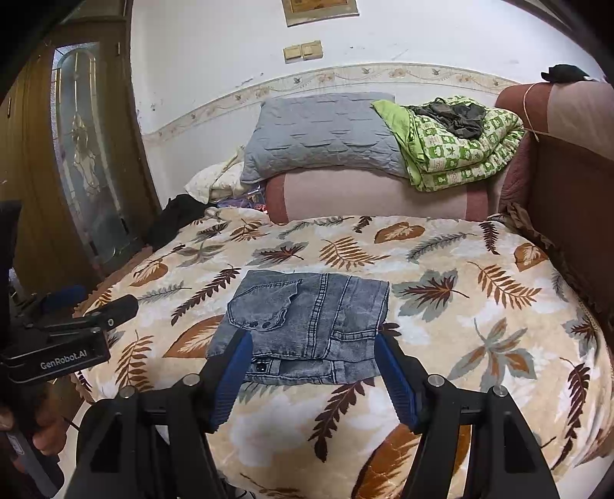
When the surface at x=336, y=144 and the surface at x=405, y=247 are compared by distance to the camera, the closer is the surface at x=405, y=247.
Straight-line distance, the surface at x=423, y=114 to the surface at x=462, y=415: 32.6 inches.
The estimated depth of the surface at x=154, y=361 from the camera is 13.0 inches.
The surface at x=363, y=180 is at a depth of 27.7 inches.
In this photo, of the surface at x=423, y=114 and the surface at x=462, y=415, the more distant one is the surface at x=423, y=114.
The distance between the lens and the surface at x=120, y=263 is 39.0 inches.
